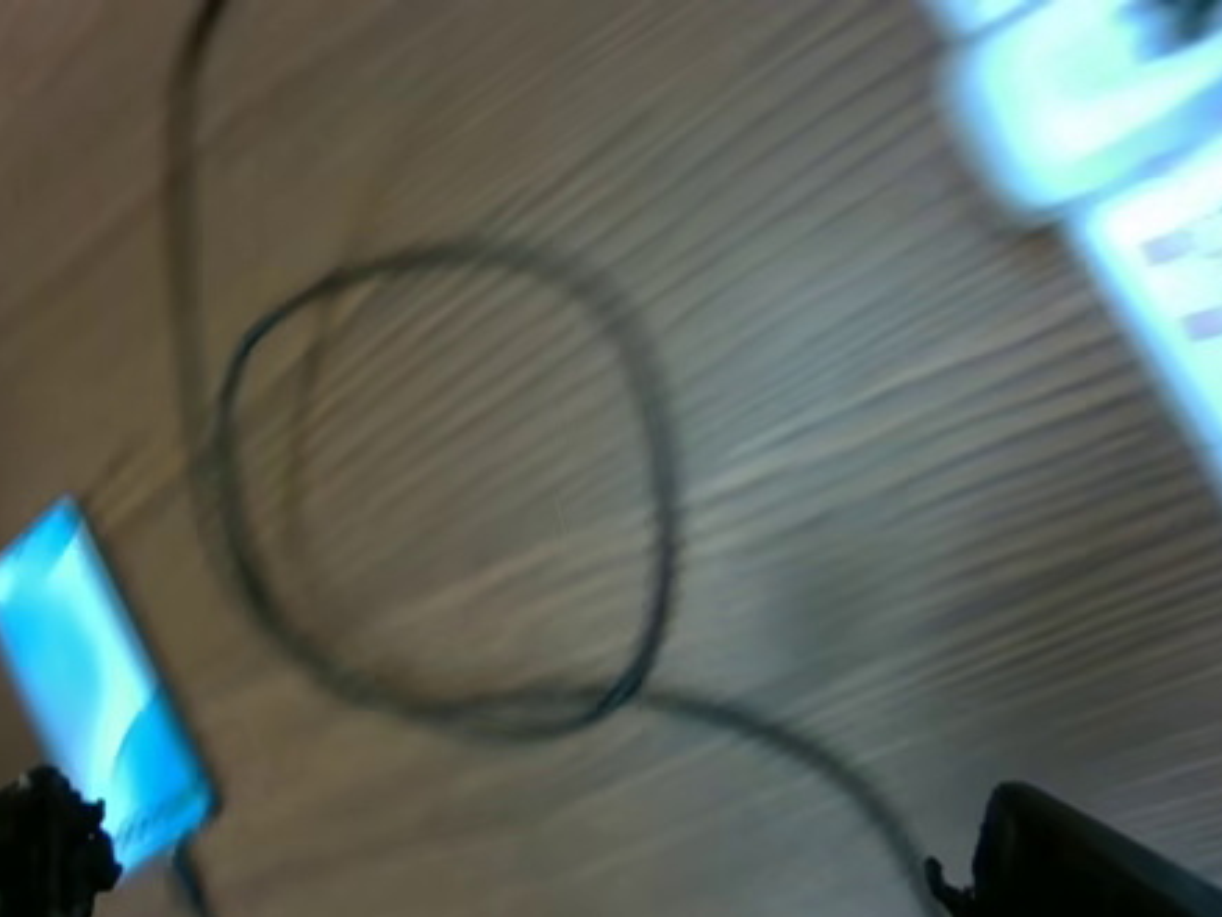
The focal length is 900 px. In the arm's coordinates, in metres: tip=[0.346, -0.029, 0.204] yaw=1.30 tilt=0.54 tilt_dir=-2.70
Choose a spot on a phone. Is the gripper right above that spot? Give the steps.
Phone: pixel (48, 598)
Spot straight below the gripper: (784, 585)
Offset right in the picture ≈ -0.328 m
Offset up in the picture ≈ -0.023 m
Picture right, in the arm's axes = (cos(yaw), sin(yaw)) = (cos(1.30), sin(1.30)) = (0.267, 0.964)
Picture up, in the arm's axes = (-sin(yaw), cos(yaw)) = (-0.964, 0.267)
Move = offset right · picture right + offset up · picture up = -0.328 · (0.267, 0.964) + (-0.023) · (-0.964, 0.267) = (-0.065, -0.322) m
New position = tip + move = (0.346, -0.029) + (-0.065, -0.322) = (0.281, -0.351) m
Distance to move = √((-0.065)² + (-0.322)²) = 0.328 m
Lined up (within 0.02 m)? 0.328 ≥ 0.02, so no
